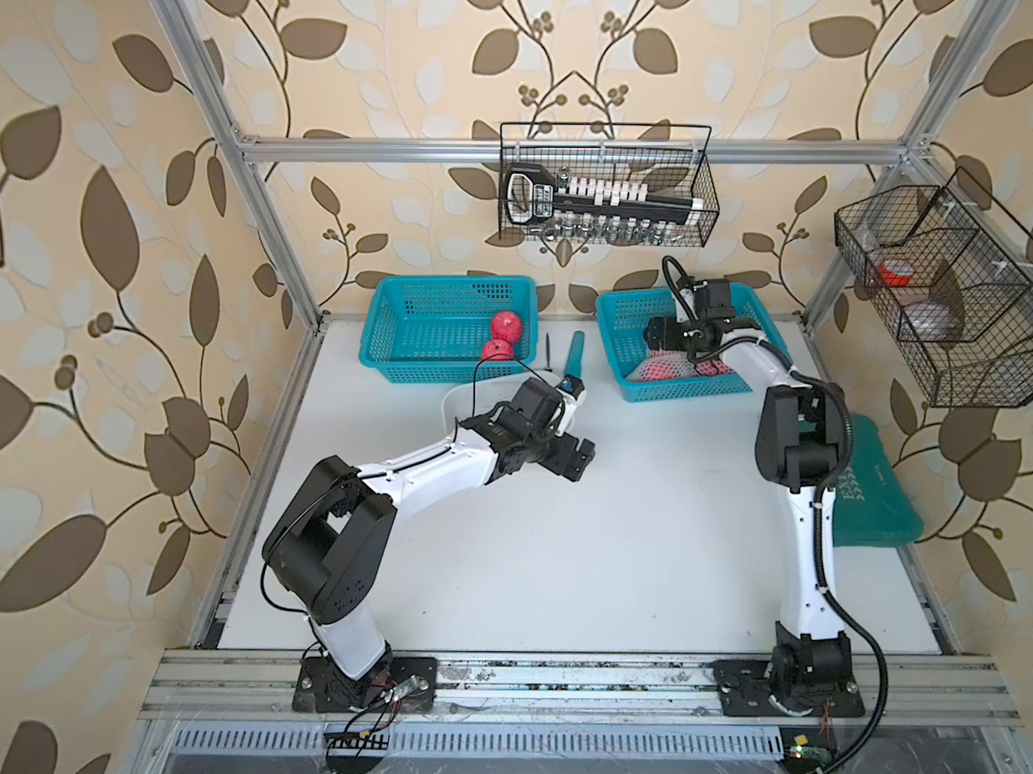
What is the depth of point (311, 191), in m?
1.025
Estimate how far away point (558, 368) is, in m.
1.136
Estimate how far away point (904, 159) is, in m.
0.926
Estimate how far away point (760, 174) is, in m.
0.982
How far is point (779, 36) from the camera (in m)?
0.806
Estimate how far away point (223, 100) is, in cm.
88.4
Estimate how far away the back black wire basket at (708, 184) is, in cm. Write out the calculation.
Edges: (705, 245), (711, 123)
Actual span ≈ 20.4 cm
Span in the image = √((711 − 705)² + (245 − 123)²) = 122 px
Focal length ≈ 520 px
Distance from the camera = focal length × actual span ÷ span in the image = 520 × 20.4 ÷ 122 = 87.0 cm
